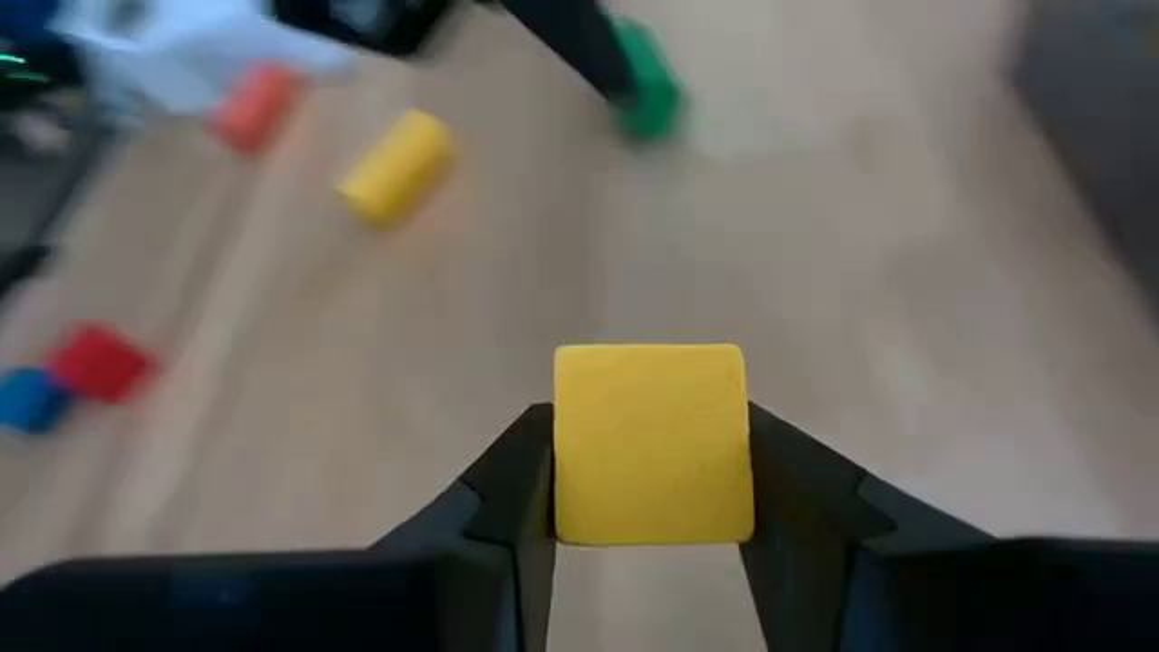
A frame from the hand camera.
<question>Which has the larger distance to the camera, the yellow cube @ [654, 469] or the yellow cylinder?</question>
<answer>The yellow cylinder</answer>
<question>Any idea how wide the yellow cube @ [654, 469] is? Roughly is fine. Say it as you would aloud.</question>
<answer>Twenty-nine millimetres</answer>
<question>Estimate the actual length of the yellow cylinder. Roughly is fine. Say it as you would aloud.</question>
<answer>Sixty-five millimetres</answer>
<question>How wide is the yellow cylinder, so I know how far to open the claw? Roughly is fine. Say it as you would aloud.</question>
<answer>Thirty-five millimetres</answer>
